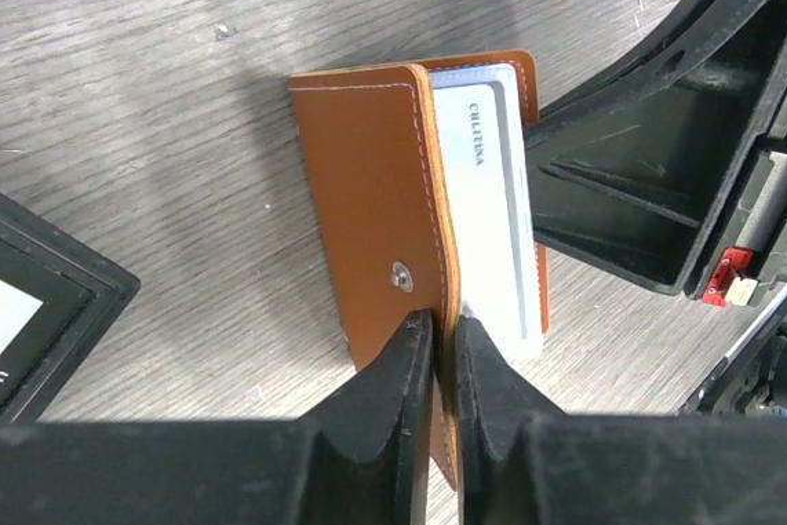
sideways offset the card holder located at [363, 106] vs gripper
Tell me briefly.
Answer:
I'd say 18 mm to the left.
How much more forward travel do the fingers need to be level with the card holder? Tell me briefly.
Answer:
About 38 mm.
